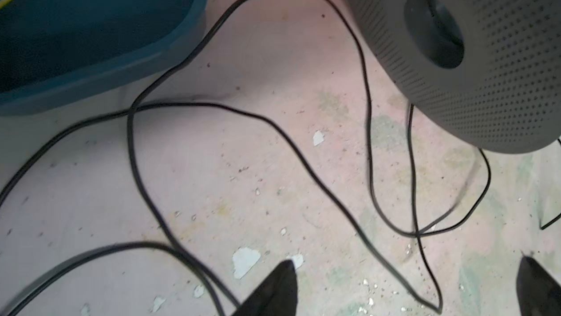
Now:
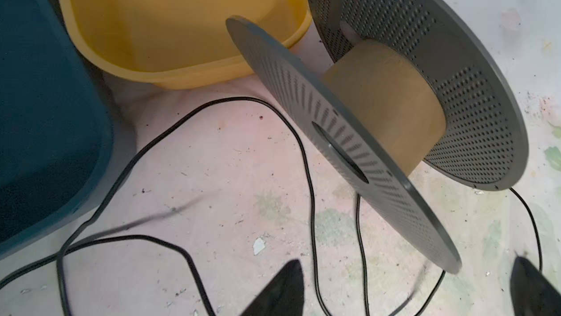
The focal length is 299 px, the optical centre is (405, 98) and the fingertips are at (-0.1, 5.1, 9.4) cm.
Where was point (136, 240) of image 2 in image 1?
[206, 108]
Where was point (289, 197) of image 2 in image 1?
[347, 97]
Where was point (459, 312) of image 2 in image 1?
[493, 228]
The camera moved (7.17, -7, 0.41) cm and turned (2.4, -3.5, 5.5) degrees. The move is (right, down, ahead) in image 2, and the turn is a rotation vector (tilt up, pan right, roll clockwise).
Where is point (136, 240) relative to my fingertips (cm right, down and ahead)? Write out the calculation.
In image 1: (206, 108)
Lens distortion: small, but non-square pixels can throw off triangulation
Depth by eye ≈ 23.7 cm
Right of the camera ≈ -21.4 cm
Down from the camera ≈ 10.4 cm
Offset = (right, down, depth) − fingertips = (-21.4, 10.4, 23.7) − (-0.1, 5.1, 9.4) = (-21.3, 5.3, 14.3) cm
Is that point where the fingertips would close? no
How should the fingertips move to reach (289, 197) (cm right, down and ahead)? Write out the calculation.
In image 1: (347, 97)
Lens distortion: small, but non-square pixels can throw off triangulation
Depth by eye ≈ 27.9 cm
Right of the camera ≈ -10.8 cm
Down from the camera ≈ 8.6 cm
Offset = (right, down, depth) − fingertips = (-10.8, 8.6, 27.9) − (-0.1, 5.1, 9.4) = (-10.7, 3.5, 18.5) cm
Is that point where the fingertips would close? no
